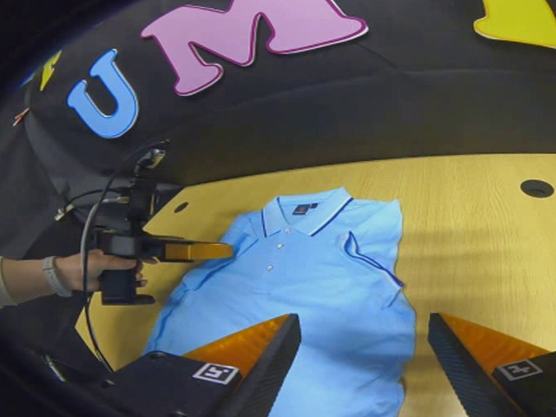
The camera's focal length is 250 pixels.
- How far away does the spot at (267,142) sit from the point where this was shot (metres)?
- Approximately 0.559 m.
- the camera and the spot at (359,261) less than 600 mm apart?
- Yes.
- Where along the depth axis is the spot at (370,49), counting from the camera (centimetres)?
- Approximately 29.2 cm.
